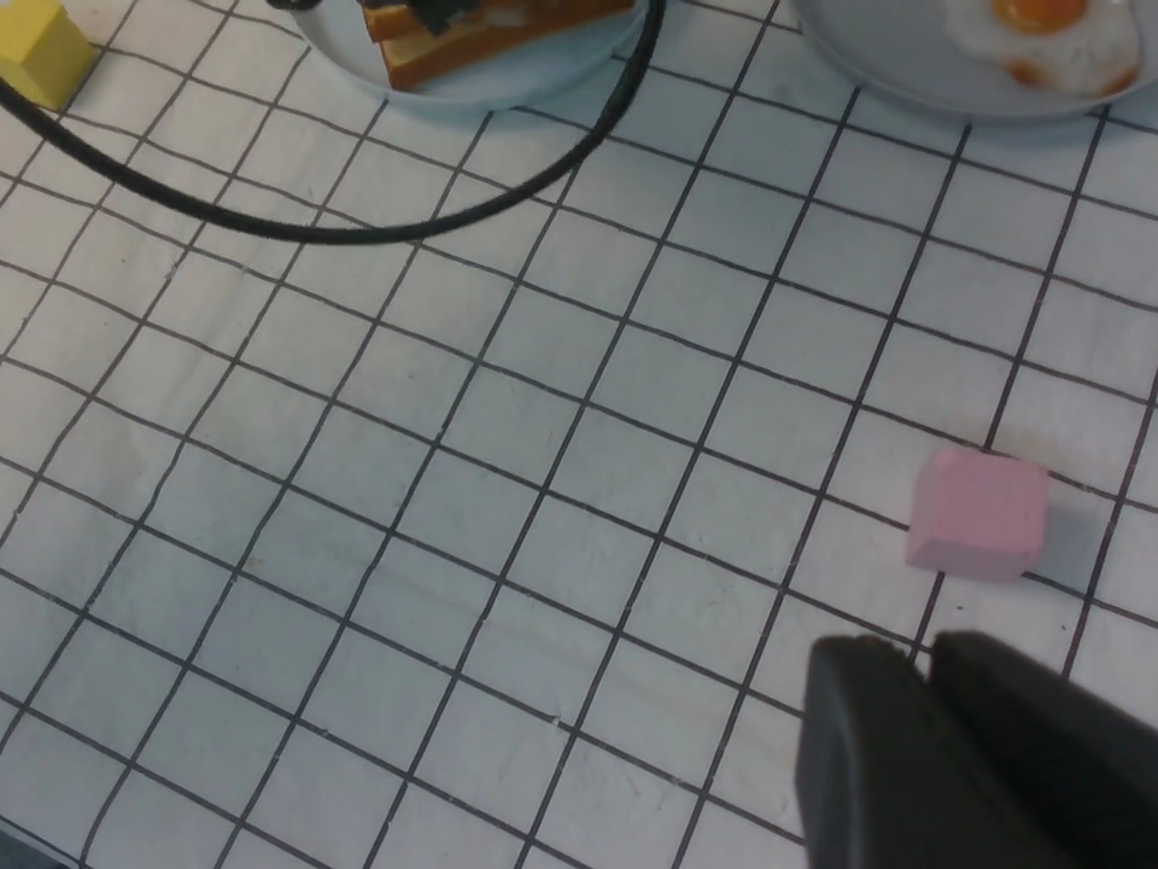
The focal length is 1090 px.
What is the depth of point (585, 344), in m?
0.450
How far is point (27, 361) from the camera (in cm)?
48.3
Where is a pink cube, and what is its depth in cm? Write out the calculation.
Position in the image: (981, 493)
Endpoints: (968, 577), (990, 455)
Span in the image = sqrt((990 - 968)^2 + (577 - 455)^2) = 124 px
Physical span ≈ 4.4 cm
Distance = focal length * physical span / span in the image = 1090 * 4.4 / 124 = 38.7 cm
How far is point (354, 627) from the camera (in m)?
0.422
